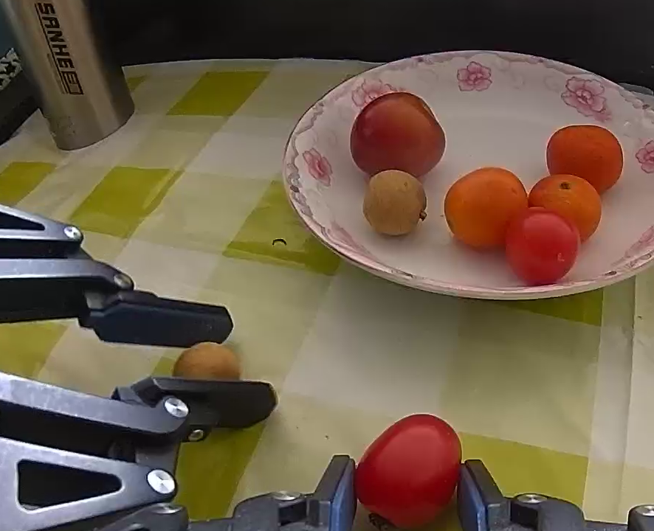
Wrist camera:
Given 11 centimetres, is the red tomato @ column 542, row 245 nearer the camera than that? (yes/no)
no
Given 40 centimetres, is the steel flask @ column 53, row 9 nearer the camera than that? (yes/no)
yes
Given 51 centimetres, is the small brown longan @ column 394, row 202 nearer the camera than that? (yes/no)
yes
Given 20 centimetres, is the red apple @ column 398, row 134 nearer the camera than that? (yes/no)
no
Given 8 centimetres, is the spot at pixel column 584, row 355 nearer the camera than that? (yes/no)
no
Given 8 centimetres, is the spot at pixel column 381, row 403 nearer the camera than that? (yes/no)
no
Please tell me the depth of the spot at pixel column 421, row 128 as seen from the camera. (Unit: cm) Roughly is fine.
Looks like 23 centimetres.
